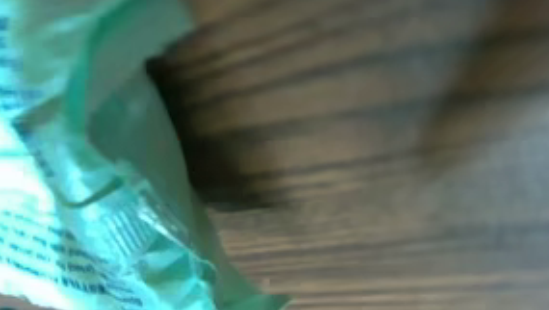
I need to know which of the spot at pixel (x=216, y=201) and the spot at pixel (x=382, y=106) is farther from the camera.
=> The spot at pixel (x=216, y=201) is more distant.
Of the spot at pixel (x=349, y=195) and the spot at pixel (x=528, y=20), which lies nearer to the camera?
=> That would be the spot at pixel (x=528, y=20).
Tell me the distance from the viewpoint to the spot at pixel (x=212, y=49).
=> Approximately 3.8 in.
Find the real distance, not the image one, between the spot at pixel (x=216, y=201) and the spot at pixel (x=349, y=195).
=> Roughly 1.1 in.
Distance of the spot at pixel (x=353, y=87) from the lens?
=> Approximately 3.8 in.
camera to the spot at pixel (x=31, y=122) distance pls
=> Around 3.1 in.
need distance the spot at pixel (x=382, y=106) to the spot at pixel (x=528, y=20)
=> Just about 1.0 in.
